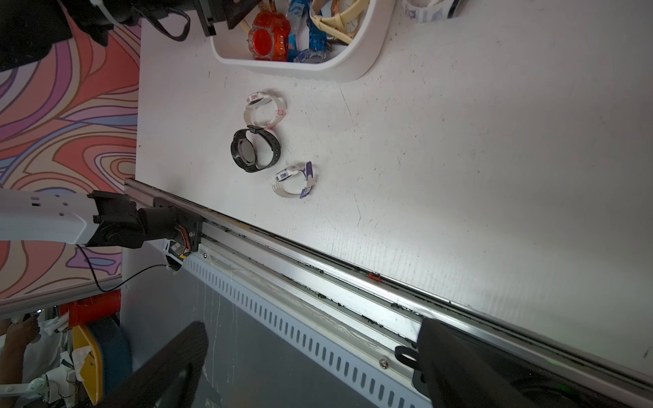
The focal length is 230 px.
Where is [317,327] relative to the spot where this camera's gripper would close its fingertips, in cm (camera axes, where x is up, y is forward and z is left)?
(-10.4, 21.1, 0.1)

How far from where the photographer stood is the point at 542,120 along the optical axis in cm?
18.7

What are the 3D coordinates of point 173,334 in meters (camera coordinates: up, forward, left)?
(-0.276, 0.517, 0.326)

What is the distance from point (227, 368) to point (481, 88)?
531 millimetres

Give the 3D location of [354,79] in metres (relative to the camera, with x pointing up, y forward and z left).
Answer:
(0.138, 0.274, -0.044)

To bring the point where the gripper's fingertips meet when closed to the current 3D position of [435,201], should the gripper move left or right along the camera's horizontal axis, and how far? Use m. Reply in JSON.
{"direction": "right", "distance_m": 0.117}

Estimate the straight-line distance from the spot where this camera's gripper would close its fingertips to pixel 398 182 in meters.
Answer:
0.192

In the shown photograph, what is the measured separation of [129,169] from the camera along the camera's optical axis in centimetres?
65.5

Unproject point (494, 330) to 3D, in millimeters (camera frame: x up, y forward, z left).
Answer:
(-108, 208, -161)

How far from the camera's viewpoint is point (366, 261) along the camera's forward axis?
0.271 m

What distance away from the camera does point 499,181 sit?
0.664 ft

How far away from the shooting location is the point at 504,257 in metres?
0.202

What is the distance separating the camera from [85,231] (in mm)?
358

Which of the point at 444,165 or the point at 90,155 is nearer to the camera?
the point at 444,165

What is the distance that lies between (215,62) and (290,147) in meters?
0.241

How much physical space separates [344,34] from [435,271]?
25.1 centimetres

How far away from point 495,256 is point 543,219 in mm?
45

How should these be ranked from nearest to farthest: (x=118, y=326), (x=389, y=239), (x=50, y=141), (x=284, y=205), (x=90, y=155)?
(x=389, y=239)
(x=284, y=205)
(x=50, y=141)
(x=90, y=155)
(x=118, y=326)

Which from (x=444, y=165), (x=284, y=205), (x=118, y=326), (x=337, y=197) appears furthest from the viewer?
(x=118, y=326)

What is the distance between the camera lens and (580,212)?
0.579ft

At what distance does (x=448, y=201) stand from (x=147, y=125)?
2.247ft

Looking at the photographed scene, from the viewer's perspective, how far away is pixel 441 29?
225 millimetres

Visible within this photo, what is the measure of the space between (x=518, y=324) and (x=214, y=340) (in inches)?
18.24

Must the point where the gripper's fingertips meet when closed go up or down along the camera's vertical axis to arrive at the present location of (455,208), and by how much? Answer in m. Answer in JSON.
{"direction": "up", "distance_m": 0.046}

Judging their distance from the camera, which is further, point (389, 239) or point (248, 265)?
point (248, 265)

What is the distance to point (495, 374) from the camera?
0.220 ft

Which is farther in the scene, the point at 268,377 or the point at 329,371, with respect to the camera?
the point at 268,377
